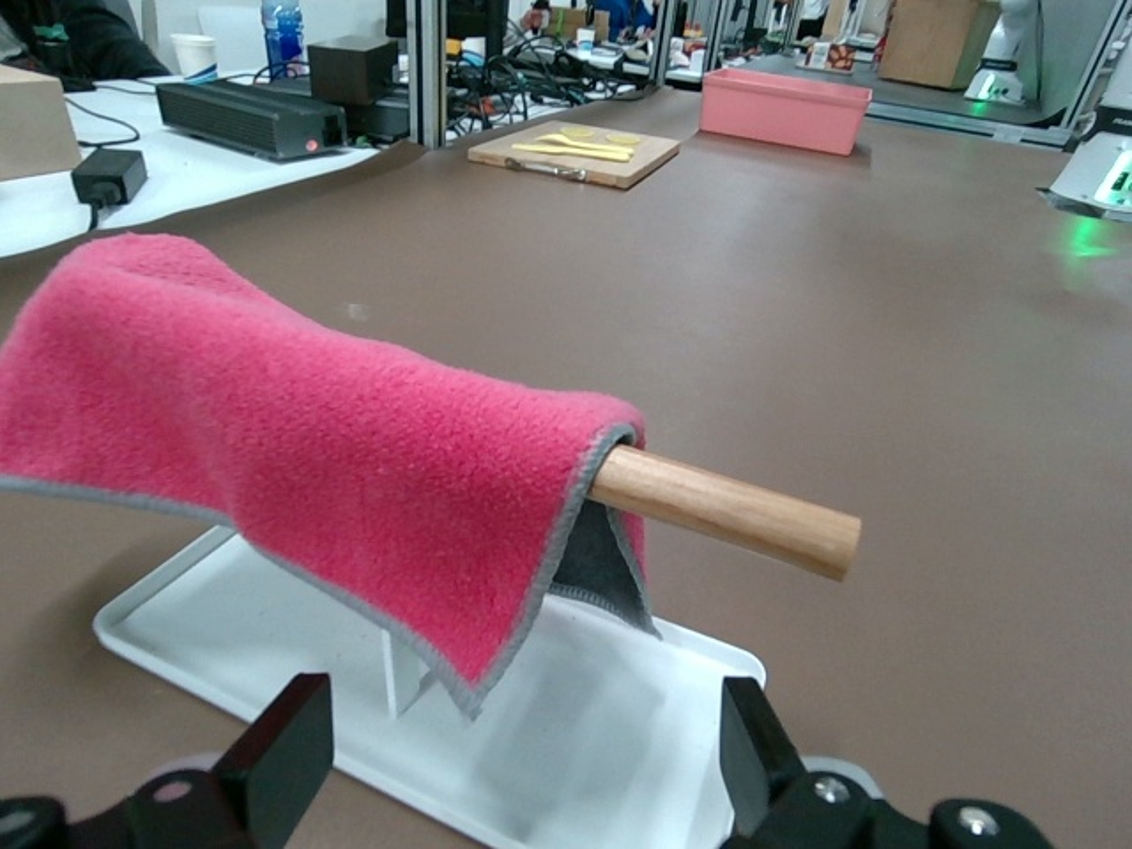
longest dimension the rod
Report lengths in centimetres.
5.8 centimetres
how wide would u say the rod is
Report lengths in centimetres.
1.4 centimetres
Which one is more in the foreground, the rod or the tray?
the rod
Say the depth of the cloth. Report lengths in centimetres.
18.0 centimetres
